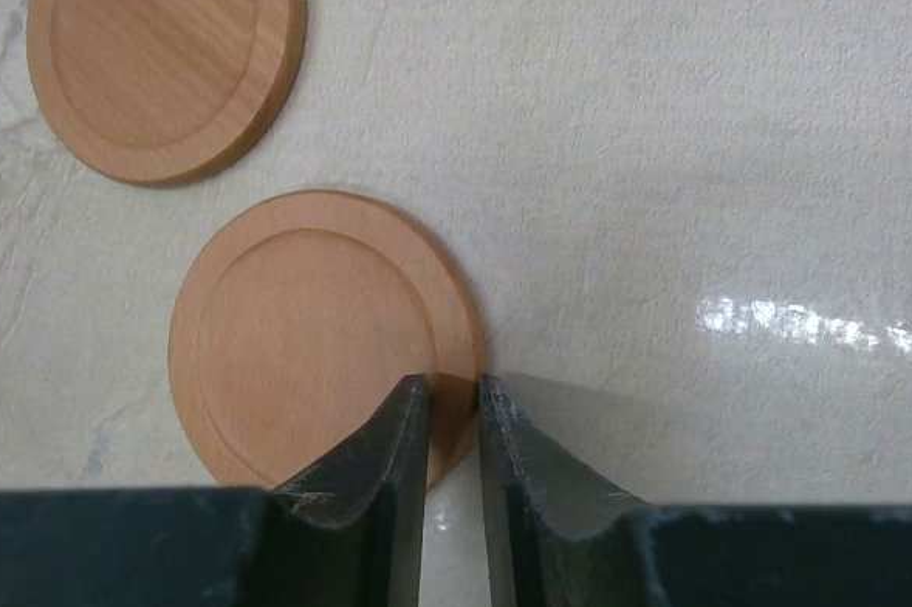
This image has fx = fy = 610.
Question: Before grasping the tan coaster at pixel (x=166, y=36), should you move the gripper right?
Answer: nope

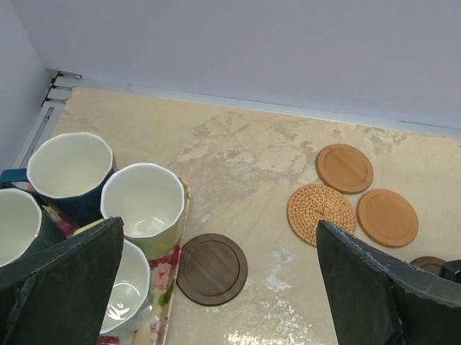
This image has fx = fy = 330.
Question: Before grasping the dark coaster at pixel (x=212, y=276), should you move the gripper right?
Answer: nope

